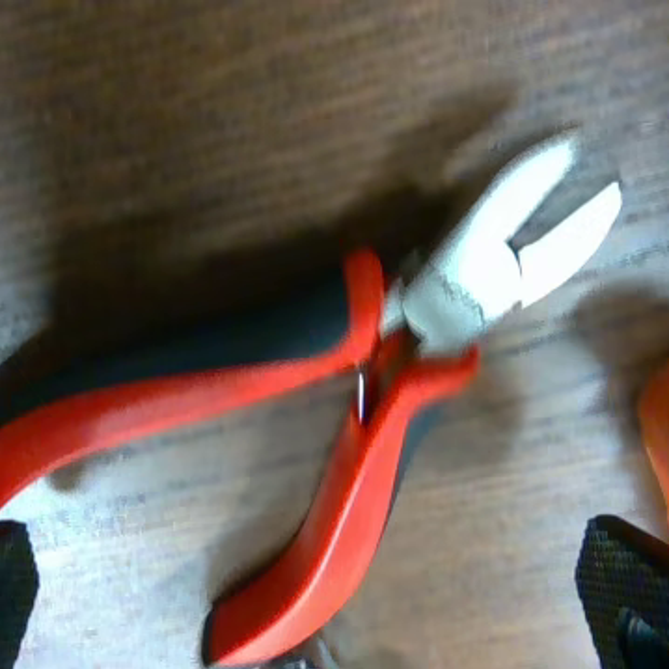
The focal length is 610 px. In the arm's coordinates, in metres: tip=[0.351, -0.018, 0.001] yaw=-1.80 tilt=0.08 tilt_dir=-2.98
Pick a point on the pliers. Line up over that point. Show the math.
Pliers: at (394, 328)
Where the gripper would land: (303, 514)
Offset right in the image ≈ 0.012 m
Offset up in the image ≈ 0.037 m
Image right, in the arm's axes = (cos(yaw), sin(yaw)) = (cos(-1.80), sin(-1.80)) = (-0.227, -0.974)
Image up, in the arm's axes = (-sin(yaw), cos(yaw)) = (0.974, -0.227)
Move = offset right × image right + offset up × image up = 0.012 × (-0.227, -0.974) + 0.037 × (0.974, -0.227) = (0.033, -0.020) m
New position = tip + move = (0.351, -0.018) + (0.033, -0.020) = (0.384, -0.038) m
Length of the move = √(0.033² + (-0.020)²) = 0.039 m
Already lined up (within 0.02 m)? 0.039 ≥ 0.02, so no
